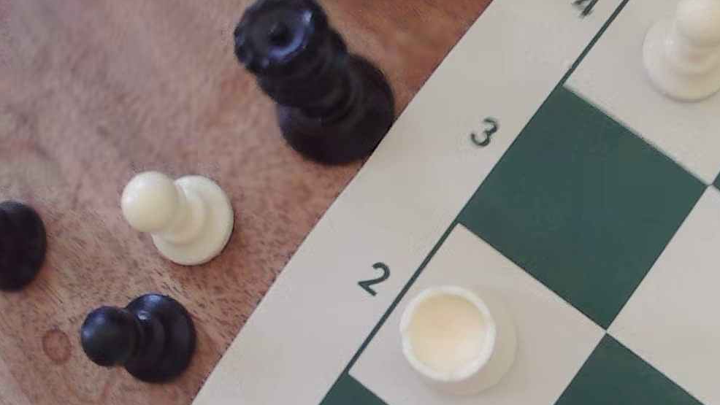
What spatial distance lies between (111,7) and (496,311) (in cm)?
11.6

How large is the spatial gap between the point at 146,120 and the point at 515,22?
0.271 ft

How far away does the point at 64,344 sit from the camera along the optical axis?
0.187 meters

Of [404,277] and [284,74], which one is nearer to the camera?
[284,74]

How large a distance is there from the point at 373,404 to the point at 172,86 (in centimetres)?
8.2

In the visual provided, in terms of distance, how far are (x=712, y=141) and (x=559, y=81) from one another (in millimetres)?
33

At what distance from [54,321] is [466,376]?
0.307 feet

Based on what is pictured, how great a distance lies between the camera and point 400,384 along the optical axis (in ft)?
0.564

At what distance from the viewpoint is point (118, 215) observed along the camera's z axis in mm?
190

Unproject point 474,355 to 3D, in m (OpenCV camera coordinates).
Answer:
(0.021, 0.028, 0.162)

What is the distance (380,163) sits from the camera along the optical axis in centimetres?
18.0

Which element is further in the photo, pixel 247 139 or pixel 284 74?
pixel 247 139

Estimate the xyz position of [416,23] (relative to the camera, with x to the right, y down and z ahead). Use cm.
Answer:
(1.1, -3.8, 18.7)

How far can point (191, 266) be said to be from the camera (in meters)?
0.185

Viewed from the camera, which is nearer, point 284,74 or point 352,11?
point 284,74

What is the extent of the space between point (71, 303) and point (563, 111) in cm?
11.3

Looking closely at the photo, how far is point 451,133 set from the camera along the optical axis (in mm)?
179

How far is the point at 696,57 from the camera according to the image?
0.537 feet

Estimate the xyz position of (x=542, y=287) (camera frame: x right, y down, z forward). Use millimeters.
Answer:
(35, 16, 171)

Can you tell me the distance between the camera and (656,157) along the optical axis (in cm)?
17.2

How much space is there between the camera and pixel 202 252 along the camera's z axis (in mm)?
181
